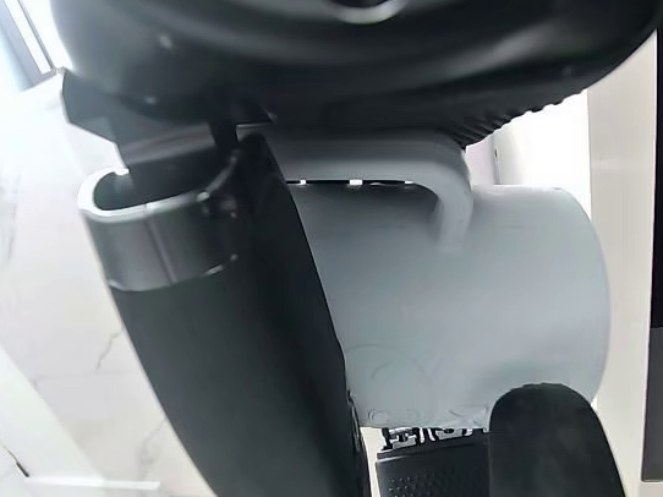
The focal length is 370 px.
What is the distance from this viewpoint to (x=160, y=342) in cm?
5.9

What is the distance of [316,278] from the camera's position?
7.4 cm

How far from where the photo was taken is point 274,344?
0.203ft

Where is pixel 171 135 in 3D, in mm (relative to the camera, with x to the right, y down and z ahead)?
(-22, -16, 53)

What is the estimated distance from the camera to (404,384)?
8.9 centimetres

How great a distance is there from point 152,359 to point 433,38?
0.202 ft

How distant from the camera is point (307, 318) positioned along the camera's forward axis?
67 millimetres

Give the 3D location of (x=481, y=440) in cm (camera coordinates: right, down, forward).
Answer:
(5.8, 7.4, 13.8)

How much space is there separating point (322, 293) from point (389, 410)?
38mm

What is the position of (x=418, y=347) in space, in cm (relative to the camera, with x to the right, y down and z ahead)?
(2.1, 2.4, 8.7)

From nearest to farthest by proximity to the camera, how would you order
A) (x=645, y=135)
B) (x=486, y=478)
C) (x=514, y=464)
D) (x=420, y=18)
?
(x=420, y=18), (x=514, y=464), (x=486, y=478), (x=645, y=135)

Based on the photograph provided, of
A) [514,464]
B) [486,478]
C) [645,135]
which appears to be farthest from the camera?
[645,135]

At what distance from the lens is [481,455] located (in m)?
0.14

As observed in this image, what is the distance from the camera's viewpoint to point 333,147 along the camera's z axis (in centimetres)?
7.0

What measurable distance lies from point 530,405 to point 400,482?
0.10m

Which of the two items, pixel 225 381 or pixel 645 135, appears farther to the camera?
pixel 645 135

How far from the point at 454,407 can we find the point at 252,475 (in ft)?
0.17

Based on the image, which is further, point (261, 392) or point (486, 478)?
point (486, 478)

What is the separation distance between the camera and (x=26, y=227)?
86.7cm

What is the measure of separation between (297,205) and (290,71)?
0.04m

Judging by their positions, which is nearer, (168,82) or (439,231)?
(168,82)

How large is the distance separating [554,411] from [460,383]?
0.072 feet

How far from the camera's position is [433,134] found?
0.230 ft
